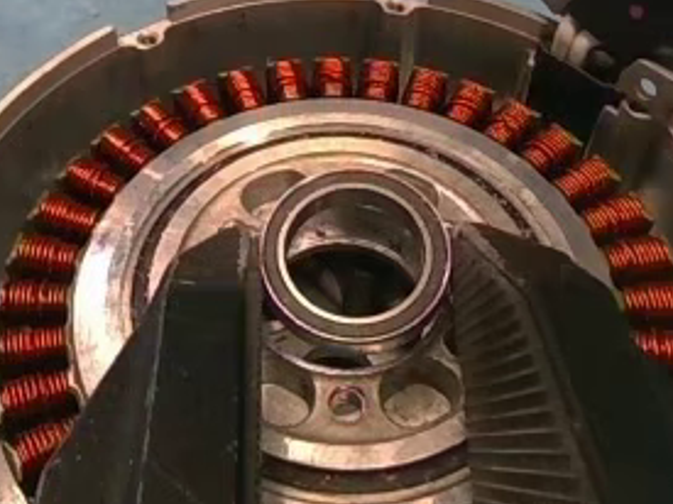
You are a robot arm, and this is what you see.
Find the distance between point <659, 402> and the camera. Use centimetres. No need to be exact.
Close to 7cm.

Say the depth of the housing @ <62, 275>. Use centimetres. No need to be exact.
The camera is 11cm from the housing @ <62, 275>.

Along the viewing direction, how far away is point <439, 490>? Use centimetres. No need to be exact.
The camera is 10cm from point <439, 490>.

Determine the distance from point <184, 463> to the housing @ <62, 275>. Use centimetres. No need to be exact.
Somewhere around 5cm.

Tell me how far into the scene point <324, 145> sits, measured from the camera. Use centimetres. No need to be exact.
I'd say 12cm.

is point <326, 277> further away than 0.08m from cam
Yes.

